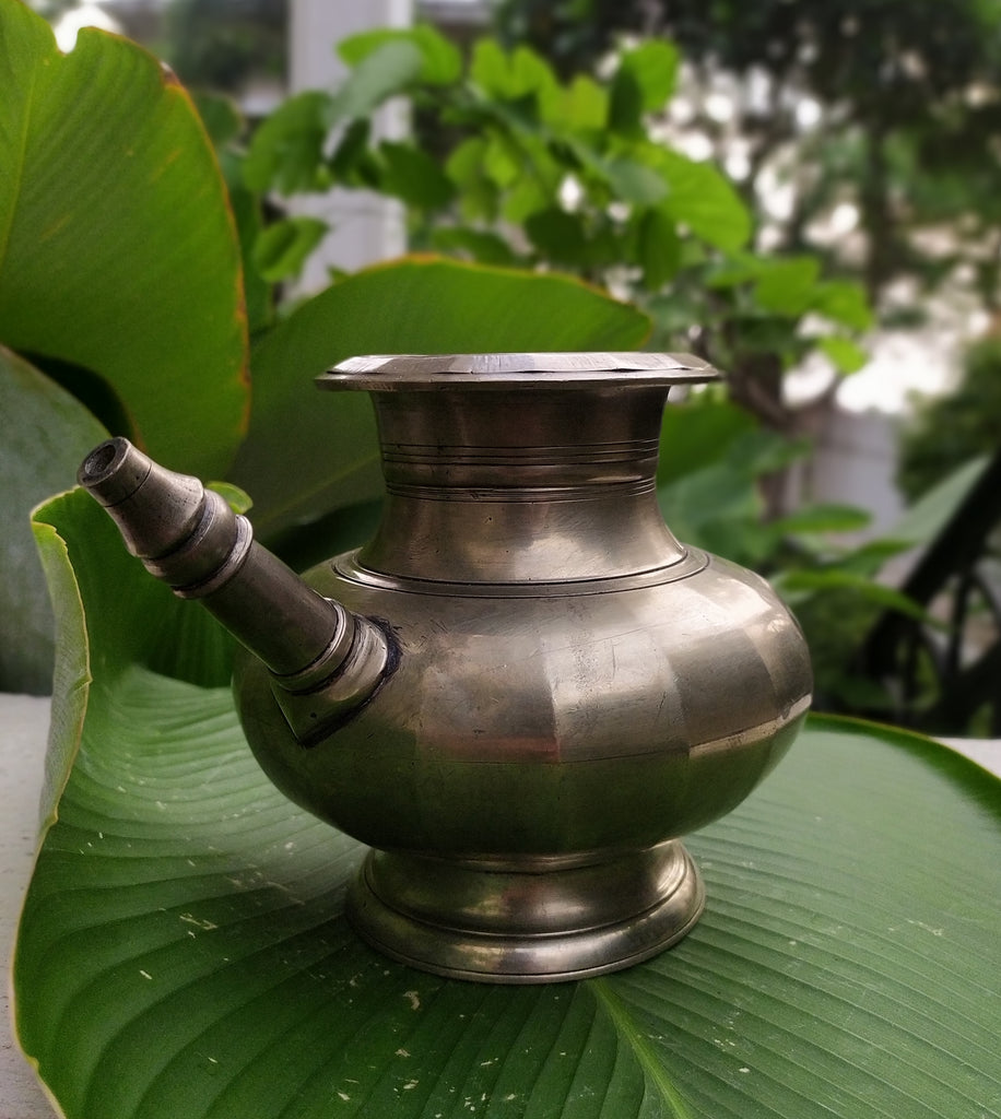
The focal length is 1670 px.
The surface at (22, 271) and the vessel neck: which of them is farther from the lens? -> The surface at (22, 271).
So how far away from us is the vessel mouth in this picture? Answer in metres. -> Roughly 0.398 meters.
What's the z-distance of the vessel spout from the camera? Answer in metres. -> Roughly 0.383 meters.
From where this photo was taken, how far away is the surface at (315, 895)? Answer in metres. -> Roughly 0.473 meters.
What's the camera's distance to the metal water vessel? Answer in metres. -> Roughly 0.399 meters.
